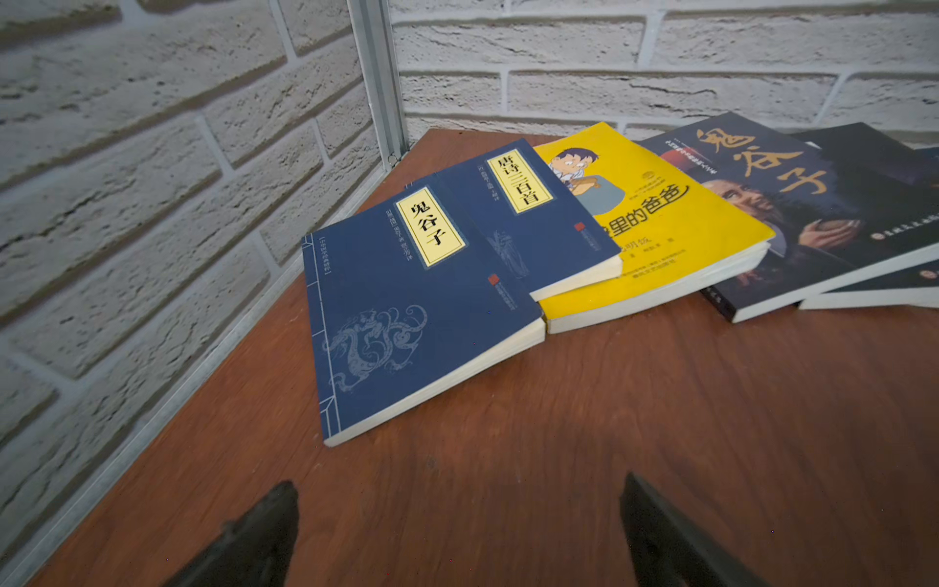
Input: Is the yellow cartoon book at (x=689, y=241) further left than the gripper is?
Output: No
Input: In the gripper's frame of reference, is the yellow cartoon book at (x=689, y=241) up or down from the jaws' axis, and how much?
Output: Up 2.5 cm
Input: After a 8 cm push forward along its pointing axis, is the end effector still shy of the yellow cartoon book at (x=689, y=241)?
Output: Yes
